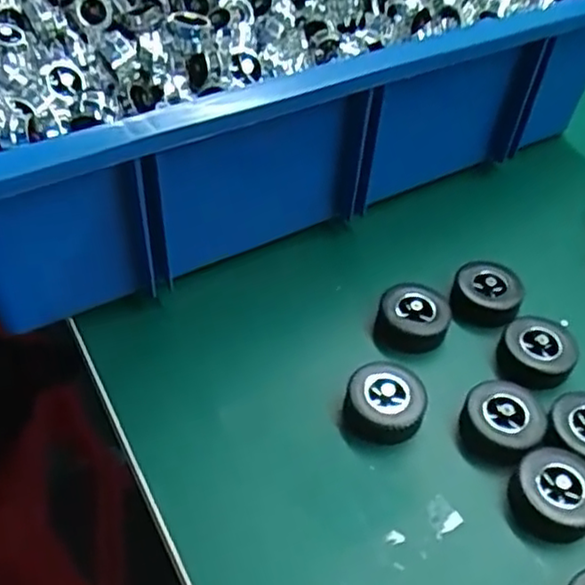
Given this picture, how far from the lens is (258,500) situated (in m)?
0.299

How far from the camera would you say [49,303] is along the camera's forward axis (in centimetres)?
34.8

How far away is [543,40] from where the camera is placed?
418 mm

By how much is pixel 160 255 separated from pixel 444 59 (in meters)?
0.191

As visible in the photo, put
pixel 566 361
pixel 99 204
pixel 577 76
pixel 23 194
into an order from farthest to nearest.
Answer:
pixel 577 76 → pixel 566 361 → pixel 99 204 → pixel 23 194

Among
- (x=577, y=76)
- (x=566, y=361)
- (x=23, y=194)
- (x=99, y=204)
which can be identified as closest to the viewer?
(x=23, y=194)

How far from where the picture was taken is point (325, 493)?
0.303 meters

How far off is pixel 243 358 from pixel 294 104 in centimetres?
13.1

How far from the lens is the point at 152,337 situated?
358mm

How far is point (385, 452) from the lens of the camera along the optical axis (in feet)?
1.057

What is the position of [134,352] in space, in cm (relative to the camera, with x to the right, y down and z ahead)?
(-8.1, 3.1, 34.8)

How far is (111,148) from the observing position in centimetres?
28.7

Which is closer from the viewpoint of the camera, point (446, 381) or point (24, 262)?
point (24, 262)

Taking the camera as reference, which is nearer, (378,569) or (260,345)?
(378,569)

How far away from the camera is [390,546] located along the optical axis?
288 millimetres

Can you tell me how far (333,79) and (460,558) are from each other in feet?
0.751

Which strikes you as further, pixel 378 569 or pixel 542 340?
pixel 542 340

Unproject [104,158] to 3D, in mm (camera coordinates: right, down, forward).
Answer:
(-79, -56, 287)

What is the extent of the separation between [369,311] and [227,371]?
0.089m

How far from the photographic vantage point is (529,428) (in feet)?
1.047

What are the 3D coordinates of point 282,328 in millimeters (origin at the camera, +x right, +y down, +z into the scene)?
(-6, 20, 369)

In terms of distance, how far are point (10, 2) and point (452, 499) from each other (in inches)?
17.55

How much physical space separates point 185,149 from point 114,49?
0.086 meters
